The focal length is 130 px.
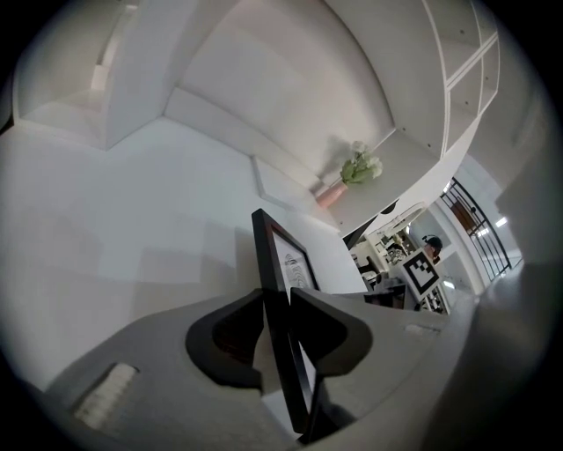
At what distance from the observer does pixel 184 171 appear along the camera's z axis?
18.1 centimetres

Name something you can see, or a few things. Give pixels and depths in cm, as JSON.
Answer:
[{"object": "vase", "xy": [332, 193], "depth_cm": 50.2}]

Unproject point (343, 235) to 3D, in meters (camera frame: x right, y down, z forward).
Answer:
(0.269, 0.049, 0.521)

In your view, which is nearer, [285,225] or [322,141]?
[285,225]

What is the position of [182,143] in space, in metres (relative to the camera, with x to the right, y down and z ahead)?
(-0.201, -0.169, 0.216)

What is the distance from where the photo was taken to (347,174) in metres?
0.45

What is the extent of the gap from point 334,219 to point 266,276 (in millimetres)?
532

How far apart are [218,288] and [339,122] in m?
0.57

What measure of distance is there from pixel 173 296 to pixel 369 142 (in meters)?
0.74

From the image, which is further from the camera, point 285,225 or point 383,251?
point 383,251

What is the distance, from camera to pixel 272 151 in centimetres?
40.8

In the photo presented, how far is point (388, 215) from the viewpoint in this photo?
1.09m

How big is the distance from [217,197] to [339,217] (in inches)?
19.91

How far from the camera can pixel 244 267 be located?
16.0 cm

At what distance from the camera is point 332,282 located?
275 millimetres

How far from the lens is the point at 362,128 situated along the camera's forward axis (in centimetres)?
40.2

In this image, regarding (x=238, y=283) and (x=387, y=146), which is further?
(x=387, y=146)

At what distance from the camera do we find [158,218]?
0.387 ft
